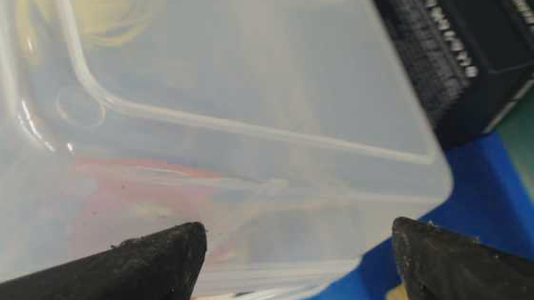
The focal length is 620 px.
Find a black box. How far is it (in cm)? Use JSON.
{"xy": [473, 44], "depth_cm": 32.4}
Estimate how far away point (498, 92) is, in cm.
34.3
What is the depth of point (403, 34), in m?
0.378
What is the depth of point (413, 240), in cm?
13.3
